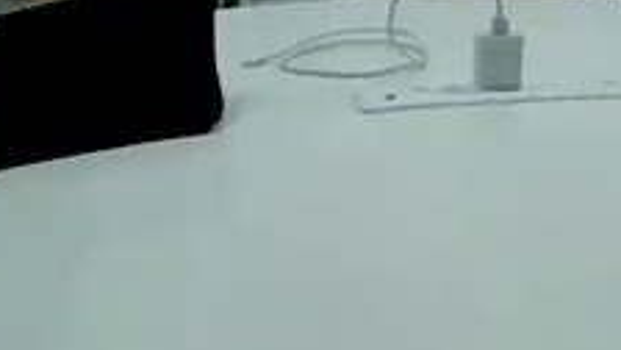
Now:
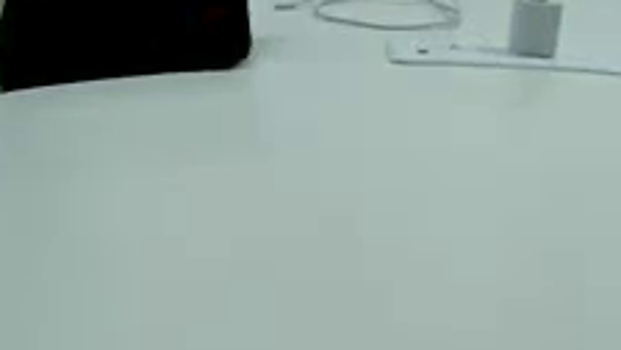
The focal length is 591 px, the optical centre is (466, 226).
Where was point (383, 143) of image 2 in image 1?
[359, 195]
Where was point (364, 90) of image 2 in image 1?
[337, 142]
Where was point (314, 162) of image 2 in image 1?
[293, 221]
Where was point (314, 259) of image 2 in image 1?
[300, 319]
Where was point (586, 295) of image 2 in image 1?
[564, 327]
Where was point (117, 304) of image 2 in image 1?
out of view
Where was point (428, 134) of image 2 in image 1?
[401, 182]
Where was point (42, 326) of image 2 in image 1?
out of view
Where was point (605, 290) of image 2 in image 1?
[583, 320]
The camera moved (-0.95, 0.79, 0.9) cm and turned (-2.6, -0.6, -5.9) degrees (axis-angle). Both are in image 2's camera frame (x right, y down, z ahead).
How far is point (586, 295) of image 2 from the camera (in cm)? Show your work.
Match in image 1: (564, 327)
Lens distortion: small
Corrected for the turn = (564, 327) rotated by (2.6, 0.6, 5.9) degrees = (560, 310)
Disparity in x = 560 − 586 = -26 px
Pixels from centre = 560 − 466 = 94 px
Depth = (focal length × move right − pixels from centre × move ahead) ÷ disparity = (591 × (-0.95) − 94 × 0.9) ÷ (-26) = (-561.45 − 84.6) ÷ (-26) = -646.05 ÷ (-26) = 24.8 cm
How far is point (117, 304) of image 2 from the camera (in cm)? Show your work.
Match in image 1: out of view, so can't triangulate
Depth by eye ≈ 20.6 cm
